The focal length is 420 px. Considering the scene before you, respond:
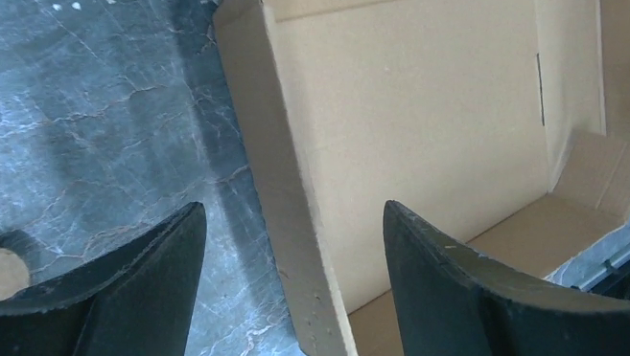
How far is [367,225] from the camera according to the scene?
26.3 centimetres

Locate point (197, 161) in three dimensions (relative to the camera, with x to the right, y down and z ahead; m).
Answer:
(-0.058, -0.008, 0.201)

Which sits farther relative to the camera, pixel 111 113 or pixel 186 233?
pixel 111 113

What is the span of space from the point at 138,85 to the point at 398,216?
0.129m

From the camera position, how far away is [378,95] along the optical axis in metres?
0.253

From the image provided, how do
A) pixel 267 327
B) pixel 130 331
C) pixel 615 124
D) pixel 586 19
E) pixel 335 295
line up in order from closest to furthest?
1. pixel 130 331
2. pixel 335 295
3. pixel 267 327
4. pixel 586 19
5. pixel 615 124

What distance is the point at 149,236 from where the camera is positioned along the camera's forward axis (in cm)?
10.8

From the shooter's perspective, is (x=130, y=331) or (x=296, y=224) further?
(x=296, y=224)

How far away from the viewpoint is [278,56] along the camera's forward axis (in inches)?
5.62

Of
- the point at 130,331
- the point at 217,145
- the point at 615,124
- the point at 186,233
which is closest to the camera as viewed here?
the point at 130,331

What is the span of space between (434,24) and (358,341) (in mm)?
203

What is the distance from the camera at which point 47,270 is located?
0.173 m

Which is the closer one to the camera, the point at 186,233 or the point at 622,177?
the point at 186,233

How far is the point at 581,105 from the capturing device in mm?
375

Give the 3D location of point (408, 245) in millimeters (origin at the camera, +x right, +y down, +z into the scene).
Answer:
(26, 18, 115)

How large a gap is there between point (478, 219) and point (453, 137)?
7.1cm

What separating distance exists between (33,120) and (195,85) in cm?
6.9

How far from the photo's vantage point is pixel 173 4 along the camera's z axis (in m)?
0.184

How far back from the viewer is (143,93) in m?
0.183

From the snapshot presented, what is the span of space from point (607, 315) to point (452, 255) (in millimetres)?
53

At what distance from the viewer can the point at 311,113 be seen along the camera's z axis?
0.755 feet

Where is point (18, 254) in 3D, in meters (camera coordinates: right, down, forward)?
(-0.123, 0.032, 0.167)

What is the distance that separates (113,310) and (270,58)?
0.099 m
